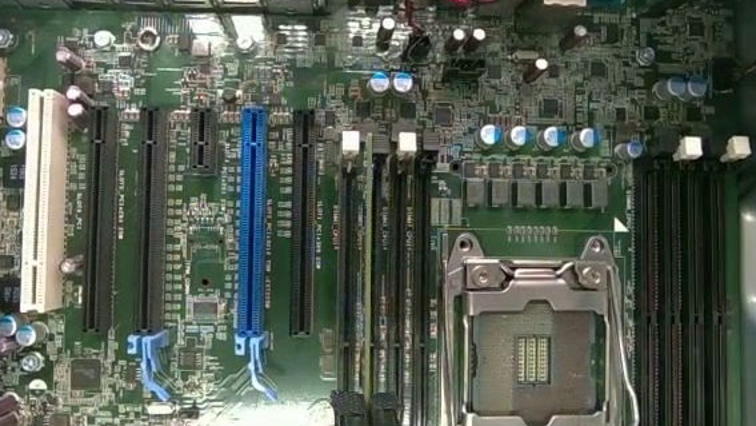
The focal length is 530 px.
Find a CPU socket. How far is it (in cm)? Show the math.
Location: (544, 387)
Endpoints: (444, 357), (627, 361)
Size in the image = √((627 - 444)² + (361 - 357)²) = 183 px
True size ≈ 7.7 cm
Distance = focal length × true size / size in the image = 530 × 7.7 / 183 = 22.3 cm
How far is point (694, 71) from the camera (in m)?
0.226
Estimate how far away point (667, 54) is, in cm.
22.6
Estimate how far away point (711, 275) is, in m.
0.218
